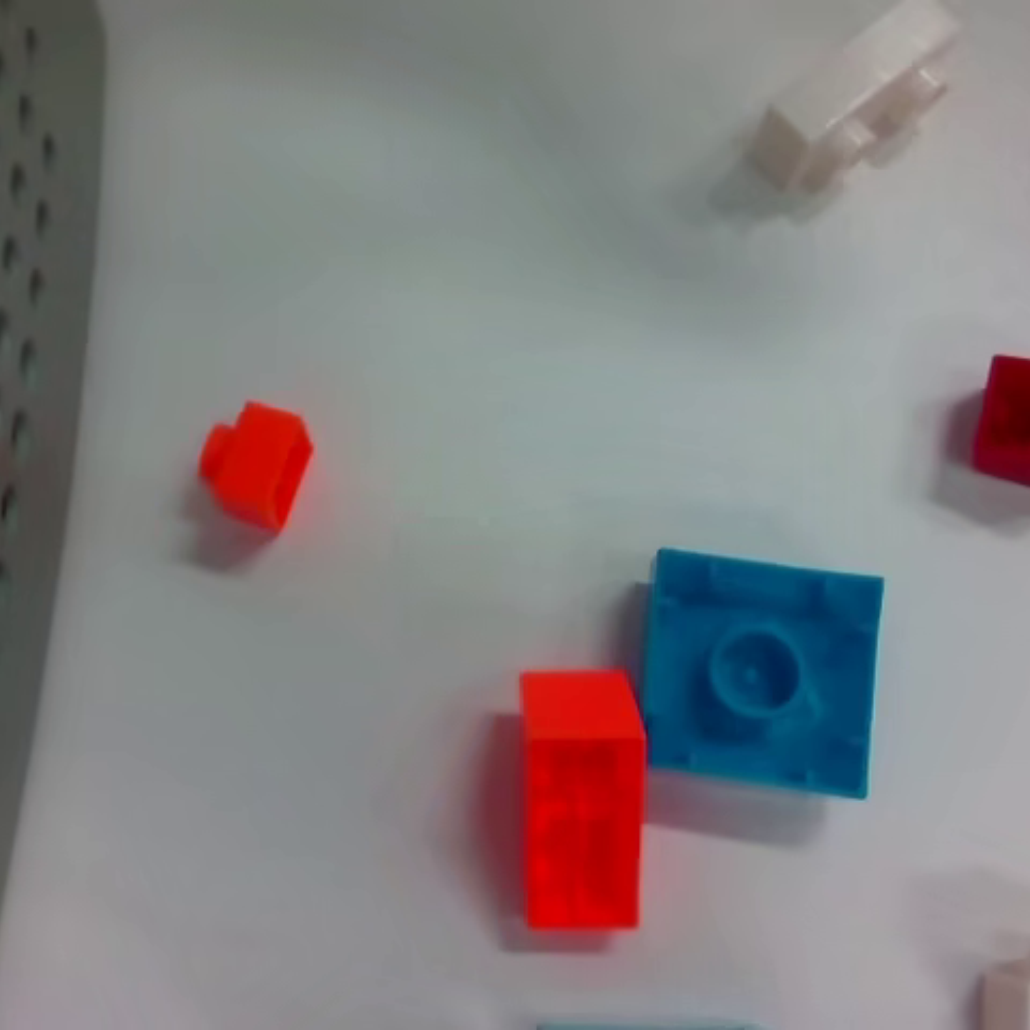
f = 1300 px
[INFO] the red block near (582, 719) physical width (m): 0.016
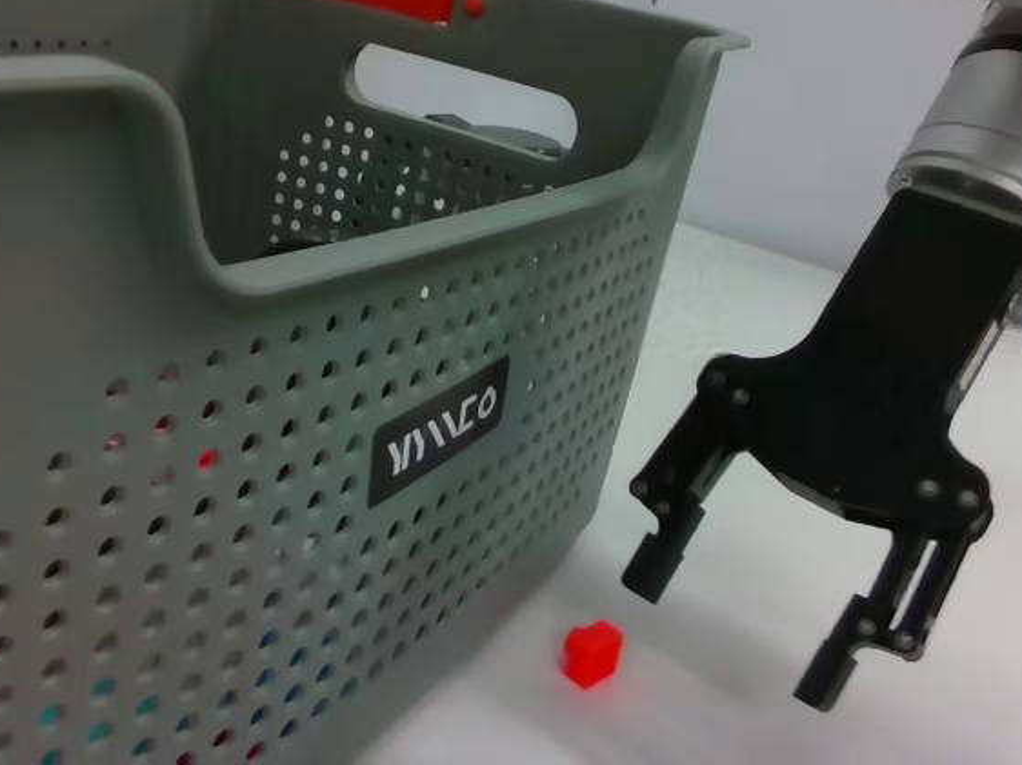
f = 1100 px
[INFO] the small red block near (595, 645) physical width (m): 0.018
